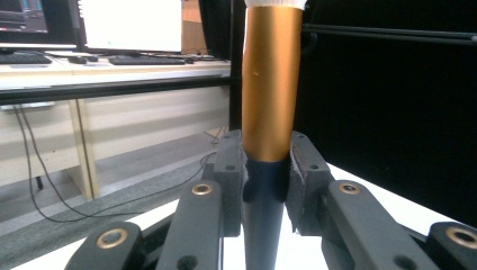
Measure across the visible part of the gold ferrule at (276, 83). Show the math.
Physical size ≈ 1.8 cm
Edge pixels: (243, 81), (296, 85)
Apparent size = √((296 − 243)² + (85 − 81)²) = 53 px
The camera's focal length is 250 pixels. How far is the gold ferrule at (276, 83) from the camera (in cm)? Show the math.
Distance = focal length × physical size ÷ apparent size = 250 × 1.8 ÷ 53 = 8.5 cm
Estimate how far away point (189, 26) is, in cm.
214.6
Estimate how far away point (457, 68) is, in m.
0.84
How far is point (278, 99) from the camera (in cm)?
8.3
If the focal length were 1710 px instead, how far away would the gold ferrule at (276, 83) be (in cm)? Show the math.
Distance = focal length × physical size ÷ apparent size = 1710 × 1.8 ÷ 53 = 58.1 cm
